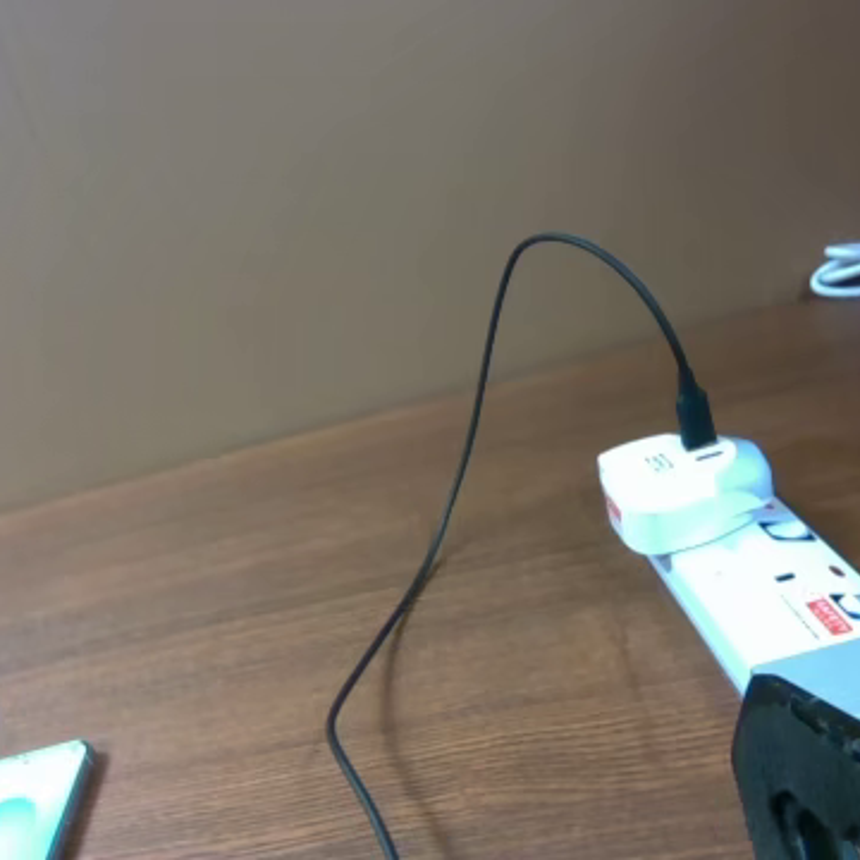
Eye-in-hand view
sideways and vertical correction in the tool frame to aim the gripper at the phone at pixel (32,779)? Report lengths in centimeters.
15.6 left and 22.8 down

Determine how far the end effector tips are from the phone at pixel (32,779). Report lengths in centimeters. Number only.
33.4

